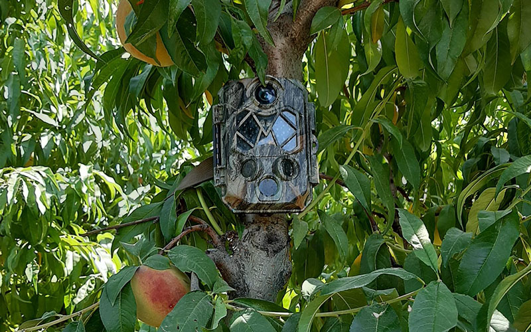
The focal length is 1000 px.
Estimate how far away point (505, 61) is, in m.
1.088
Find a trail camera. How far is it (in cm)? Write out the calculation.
Position in the image: (265, 145)
Endpoints: (257, 79), (269, 212)
Size in the image = √((269 - 257)² + (212 - 79)²) = 134 px
Actual size ≈ 13.8 cm
Distance = focal length × actual size / size in the image = 1000 × 13.8 / 134 = 103.0 cm
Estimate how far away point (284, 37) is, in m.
1.076
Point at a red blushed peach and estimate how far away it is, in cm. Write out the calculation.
Position in the image: (157, 292)
Endpoints: (137, 317), (176, 268)
Size in the image = √((176 - 137)² + (317 - 268)²) = 63 px
Actual size ≈ 6.2 cm
Distance = focal length × actual size / size in the image = 1000 × 6.2 / 63 = 98.4 cm
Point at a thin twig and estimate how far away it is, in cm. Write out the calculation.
Position in the image: (120, 226)
Endpoints: (79, 234), (158, 217)
Size in the image = √((158 - 79)² + (234 - 217)²) = 81 px
Actual size ≈ 9.0 cm
Distance = focal length × actual size / size in the image = 1000 × 9.0 / 81 = 111.1 cm
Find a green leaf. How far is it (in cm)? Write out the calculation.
Position in the image: (364, 279)
Endpoints: (320, 290), (416, 275)
Size in the image = √((416 - 320)² + (290 - 275)²) = 97 px
Actual size ≈ 8.1 cm
Distance = focal length × actual size / size in the image = 1000 × 8.1 / 97 = 83.5 cm
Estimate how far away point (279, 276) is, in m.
1.039
